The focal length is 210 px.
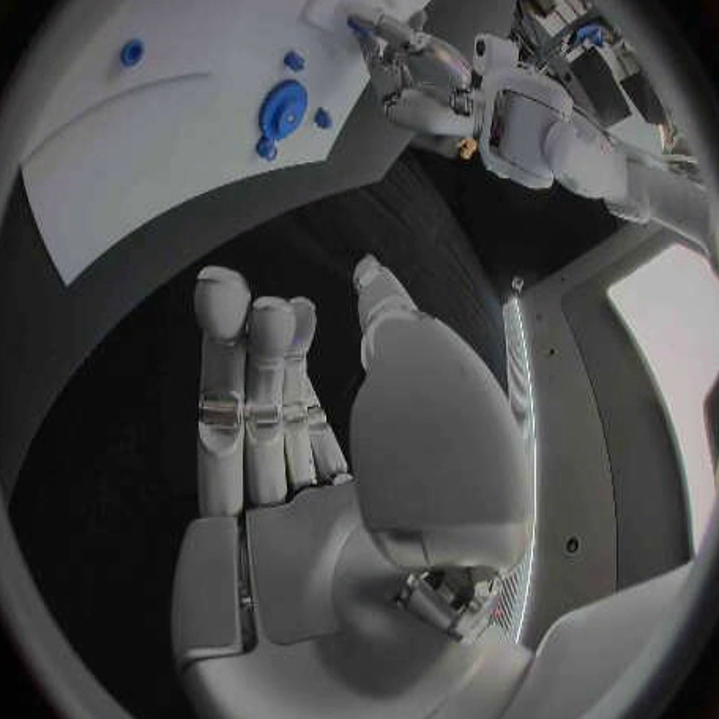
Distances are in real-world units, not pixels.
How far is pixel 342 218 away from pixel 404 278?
0.43 m

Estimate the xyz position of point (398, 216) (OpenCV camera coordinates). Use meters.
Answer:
(0.266, -0.777, 1.309)

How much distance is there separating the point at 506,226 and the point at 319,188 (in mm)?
2712

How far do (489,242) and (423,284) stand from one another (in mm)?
1812

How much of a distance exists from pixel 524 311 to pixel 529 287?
43.9 centimetres

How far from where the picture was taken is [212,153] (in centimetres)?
13.7

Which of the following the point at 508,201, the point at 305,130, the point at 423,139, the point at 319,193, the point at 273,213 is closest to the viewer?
the point at 305,130

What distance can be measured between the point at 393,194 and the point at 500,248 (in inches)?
71.16

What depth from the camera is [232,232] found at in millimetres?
272

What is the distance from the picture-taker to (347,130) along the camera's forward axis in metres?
0.29

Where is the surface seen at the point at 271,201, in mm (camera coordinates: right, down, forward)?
(-145, -214, 300)

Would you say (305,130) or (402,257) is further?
(402,257)

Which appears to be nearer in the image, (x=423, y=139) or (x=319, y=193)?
(x=319, y=193)

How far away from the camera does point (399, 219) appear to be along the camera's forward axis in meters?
1.31

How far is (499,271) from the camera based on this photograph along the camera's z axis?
2.42 metres

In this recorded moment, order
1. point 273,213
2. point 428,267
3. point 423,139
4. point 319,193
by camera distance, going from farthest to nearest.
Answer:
point 428,267 → point 423,139 → point 319,193 → point 273,213

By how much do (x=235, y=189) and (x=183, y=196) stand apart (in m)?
0.08

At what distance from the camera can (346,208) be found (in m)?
0.99

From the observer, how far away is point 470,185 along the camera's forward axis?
1994 millimetres

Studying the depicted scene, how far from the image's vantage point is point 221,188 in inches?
7.38

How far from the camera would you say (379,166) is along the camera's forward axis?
0.55 meters

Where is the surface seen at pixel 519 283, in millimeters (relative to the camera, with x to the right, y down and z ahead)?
(2159, -821, 2324)
